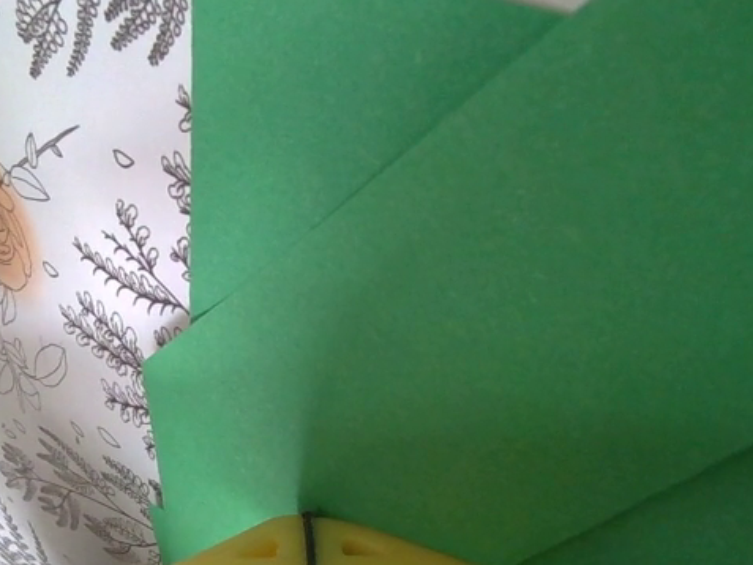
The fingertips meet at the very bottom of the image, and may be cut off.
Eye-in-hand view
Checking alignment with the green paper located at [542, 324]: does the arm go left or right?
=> Right
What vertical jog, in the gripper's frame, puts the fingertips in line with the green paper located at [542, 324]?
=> Up by 4.6 centimeters
